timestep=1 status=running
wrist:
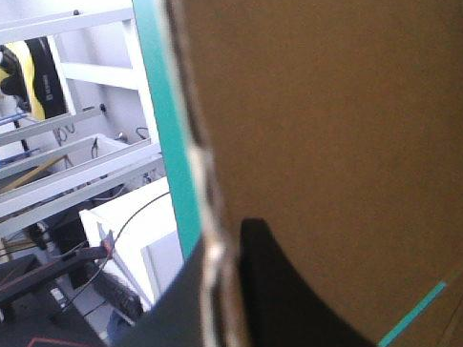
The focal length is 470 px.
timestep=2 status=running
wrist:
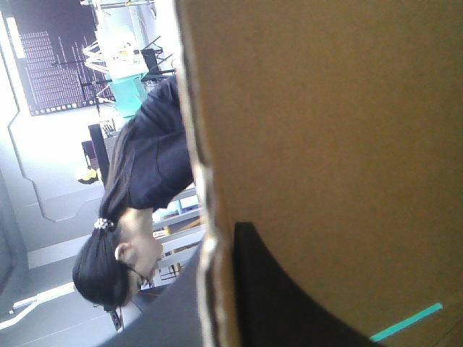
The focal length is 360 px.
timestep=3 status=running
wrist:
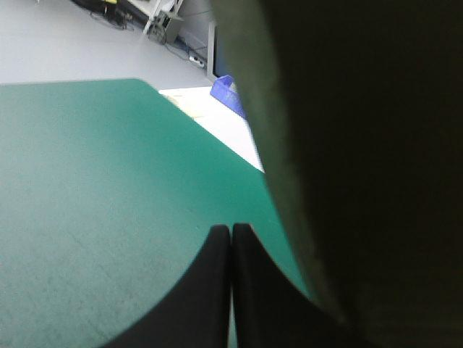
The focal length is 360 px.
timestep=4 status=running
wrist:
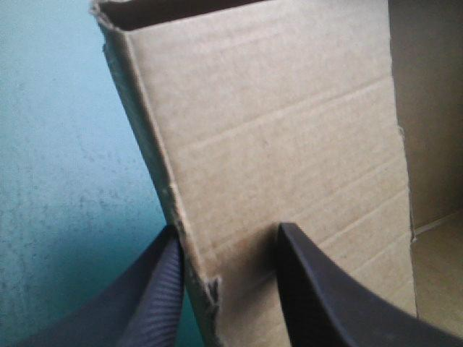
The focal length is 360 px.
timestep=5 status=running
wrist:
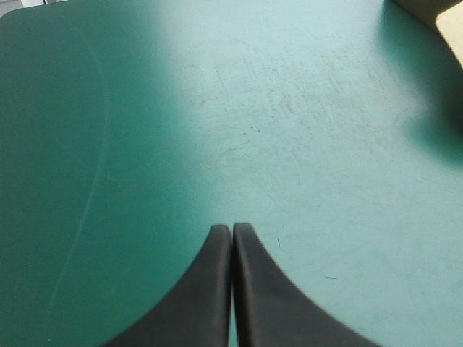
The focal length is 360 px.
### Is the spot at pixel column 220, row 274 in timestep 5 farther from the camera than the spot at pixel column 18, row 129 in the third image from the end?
No

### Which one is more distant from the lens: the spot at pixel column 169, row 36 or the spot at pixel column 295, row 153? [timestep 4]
The spot at pixel column 295, row 153

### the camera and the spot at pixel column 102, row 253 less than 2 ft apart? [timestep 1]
No

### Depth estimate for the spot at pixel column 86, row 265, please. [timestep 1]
5.0 ft

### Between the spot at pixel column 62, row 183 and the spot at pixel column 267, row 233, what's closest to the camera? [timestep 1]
The spot at pixel column 267, row 233

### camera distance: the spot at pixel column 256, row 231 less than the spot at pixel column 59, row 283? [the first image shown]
Yes

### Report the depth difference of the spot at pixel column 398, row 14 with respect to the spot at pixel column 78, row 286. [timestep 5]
0.8 ft

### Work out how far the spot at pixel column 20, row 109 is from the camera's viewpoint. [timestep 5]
1.4 ft

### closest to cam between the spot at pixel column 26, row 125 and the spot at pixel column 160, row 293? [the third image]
The spot at pixel column 160, row 293

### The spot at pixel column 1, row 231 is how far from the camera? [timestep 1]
6.0 ft

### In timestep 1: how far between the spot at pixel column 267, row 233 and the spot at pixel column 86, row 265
4.9 ft

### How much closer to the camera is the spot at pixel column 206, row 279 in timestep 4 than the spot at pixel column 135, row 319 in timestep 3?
0.9 ft

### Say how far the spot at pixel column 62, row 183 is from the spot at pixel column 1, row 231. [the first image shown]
0.9 ft

